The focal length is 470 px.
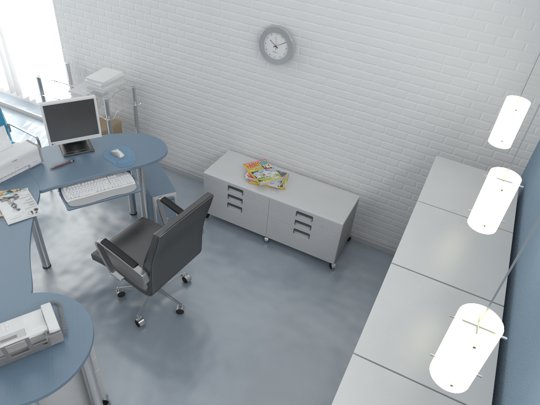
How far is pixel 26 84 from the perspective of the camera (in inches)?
201

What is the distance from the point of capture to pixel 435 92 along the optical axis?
3.13 m

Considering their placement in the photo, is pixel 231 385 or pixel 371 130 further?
pixel 371 130

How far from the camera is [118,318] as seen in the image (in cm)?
324

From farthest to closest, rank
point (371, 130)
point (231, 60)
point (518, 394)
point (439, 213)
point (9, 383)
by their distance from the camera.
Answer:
point (231, 60), point (371, 130), point (439, 213), point (9, 383), point (518, 394)

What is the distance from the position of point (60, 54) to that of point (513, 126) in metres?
4.15

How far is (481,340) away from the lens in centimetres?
120

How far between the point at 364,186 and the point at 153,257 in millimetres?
1855

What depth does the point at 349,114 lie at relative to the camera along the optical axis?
138 inches

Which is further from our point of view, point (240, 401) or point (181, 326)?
point (181, 326)

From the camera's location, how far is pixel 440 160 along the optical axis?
3.04 metres

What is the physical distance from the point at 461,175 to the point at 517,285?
947 mm

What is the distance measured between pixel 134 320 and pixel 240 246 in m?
1.06

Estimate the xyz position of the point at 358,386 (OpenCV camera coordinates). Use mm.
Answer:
(329, 680, 1729)

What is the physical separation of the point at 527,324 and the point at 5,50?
537cm

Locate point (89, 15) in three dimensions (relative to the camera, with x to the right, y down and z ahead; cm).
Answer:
(-160, -166, 414)

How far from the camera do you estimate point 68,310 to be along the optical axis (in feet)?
7.71

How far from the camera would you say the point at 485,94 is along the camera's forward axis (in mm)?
2996

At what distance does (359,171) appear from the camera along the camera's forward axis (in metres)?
3.73

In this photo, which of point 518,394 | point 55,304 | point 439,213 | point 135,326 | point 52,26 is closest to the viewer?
point 518,394

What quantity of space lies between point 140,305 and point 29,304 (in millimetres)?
1050

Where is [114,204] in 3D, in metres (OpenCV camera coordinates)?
(-1.39, 0.02, 4.19)

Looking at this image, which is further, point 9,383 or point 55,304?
point 55,304
